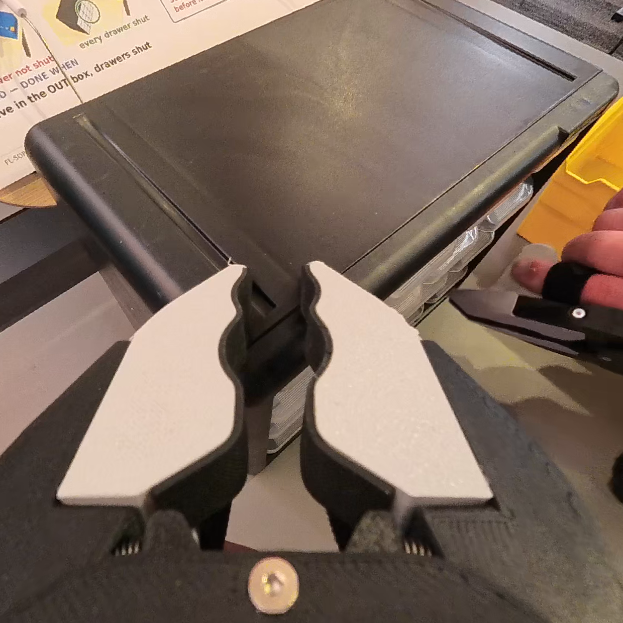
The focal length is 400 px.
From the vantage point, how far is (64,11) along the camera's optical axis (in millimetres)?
209

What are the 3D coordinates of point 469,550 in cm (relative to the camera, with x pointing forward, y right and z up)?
(5.9, 2.1, -3.3)

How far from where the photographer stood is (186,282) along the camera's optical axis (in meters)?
0.139

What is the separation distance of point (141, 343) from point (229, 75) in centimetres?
16.0

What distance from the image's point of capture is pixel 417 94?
201 millimetres

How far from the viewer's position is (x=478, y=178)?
7.10 inches

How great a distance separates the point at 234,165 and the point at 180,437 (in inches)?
5.03

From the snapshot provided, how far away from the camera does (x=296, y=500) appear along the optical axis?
0.308m

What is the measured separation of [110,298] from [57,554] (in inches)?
13.90

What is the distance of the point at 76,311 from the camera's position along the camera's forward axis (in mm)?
357

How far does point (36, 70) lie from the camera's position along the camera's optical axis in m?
0.203

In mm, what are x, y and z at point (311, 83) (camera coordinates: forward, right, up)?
(196, -1, 112)

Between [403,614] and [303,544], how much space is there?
0.281 metres

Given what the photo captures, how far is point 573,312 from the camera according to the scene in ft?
0.839

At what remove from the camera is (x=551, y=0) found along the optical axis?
2222 millimetres

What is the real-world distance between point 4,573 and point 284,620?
3.8 centimetres

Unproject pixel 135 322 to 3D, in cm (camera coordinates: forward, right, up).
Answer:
(22.5, -10.2, -0.6)

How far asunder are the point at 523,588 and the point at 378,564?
0.020 meters
